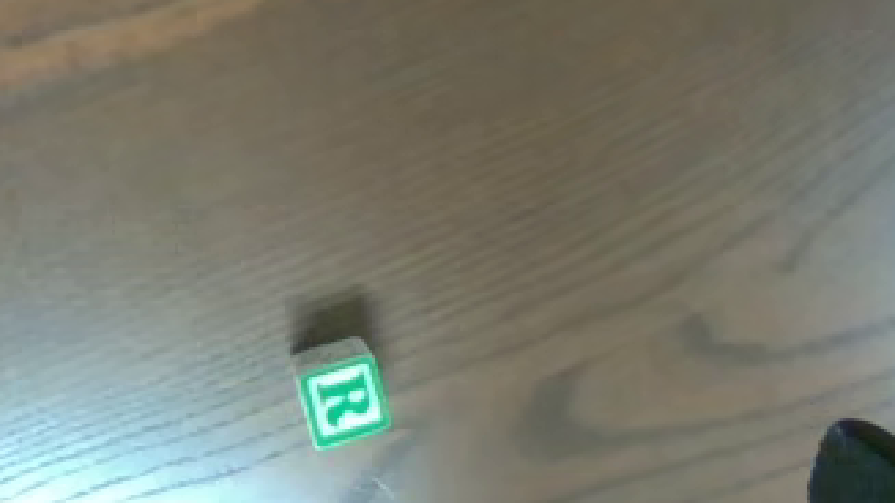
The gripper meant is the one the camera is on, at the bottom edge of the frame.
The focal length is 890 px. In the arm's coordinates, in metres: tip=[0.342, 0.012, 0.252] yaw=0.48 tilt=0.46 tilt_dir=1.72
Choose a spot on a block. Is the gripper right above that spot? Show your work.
Block: at (346, 403)
Going straight down, the gripper lands at: (261, 258)
Gap right in the picture ≈ 0.030 m
Gap up in the picture ≈ -0.052 m
Picture right, in the arm's axes = (cos(yaw), sin(yaw)) = (cos(0.48), sin(0.48)) = (0.887, 0.462)
Picture up, in the arm's axes = (-sin(yaw), cos(yaw)) = (-0.462, 0.887)
Move = gap right × picture right + gap up × picture up = 0.030 × (0.887, 0.462) + (-0.052) × (-0.462, 0.887) = (0.051, -0.032) m
Target = tip + move = (0.342, 0.012) + (0.051, -0.032) = (0.393, -0.020) m
Length of the move = √(0.051² + (-0.032)²) = 0.060 m
Lined up (within 0.02 m)? 0.060 ≥ 0.02, so no
